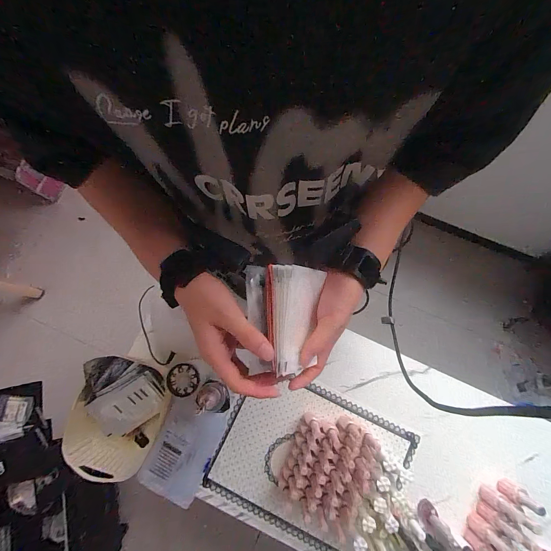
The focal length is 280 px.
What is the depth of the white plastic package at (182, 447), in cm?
55.0
